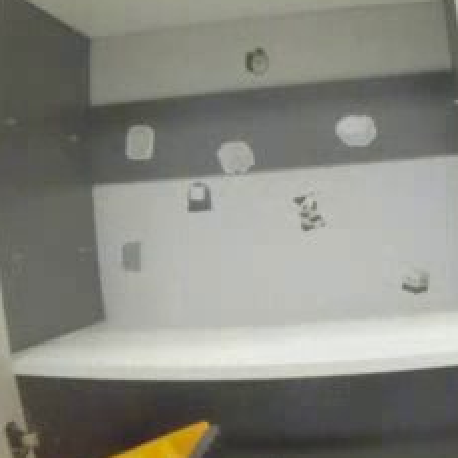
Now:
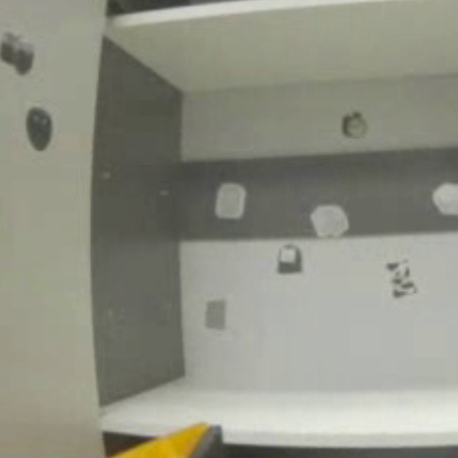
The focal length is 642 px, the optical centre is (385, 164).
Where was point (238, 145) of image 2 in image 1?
[145, 87]
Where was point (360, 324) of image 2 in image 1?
[270, 259]
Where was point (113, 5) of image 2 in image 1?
out of view
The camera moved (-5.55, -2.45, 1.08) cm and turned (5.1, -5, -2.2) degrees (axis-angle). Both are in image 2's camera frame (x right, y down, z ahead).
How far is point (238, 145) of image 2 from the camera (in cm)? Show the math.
Same point in image 1: (145, 87)
Lens distortion: too large to triangulate
Estimated depth ≈ 83.4 cm
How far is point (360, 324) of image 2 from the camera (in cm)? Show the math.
Same point in image 1: (270, 259)
Lens distortion: too large to triangulate
Estimated depth ≈ 81.9 cm
